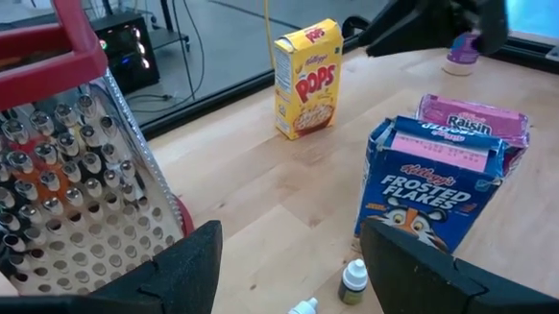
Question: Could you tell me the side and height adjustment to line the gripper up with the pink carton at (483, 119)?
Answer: 0.15 metres right and 0.02 metres up, then it's aligned.

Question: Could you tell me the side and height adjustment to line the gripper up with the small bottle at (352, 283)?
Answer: 0.06 metres right and 0.10 metres down, then it's aligned.

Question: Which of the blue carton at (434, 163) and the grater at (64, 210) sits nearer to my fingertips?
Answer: That's the blue carton.

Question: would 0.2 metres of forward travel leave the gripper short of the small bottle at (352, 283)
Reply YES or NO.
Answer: NO

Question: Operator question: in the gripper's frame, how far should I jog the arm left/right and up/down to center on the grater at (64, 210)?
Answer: To center the grater at (64, 210) on the tool axis, the gripper moves 0.14 metres left and 0.03 metres down.

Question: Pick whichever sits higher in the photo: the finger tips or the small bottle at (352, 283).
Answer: In the photo, the finger tips appear higher than the small bottle at (352, 283).

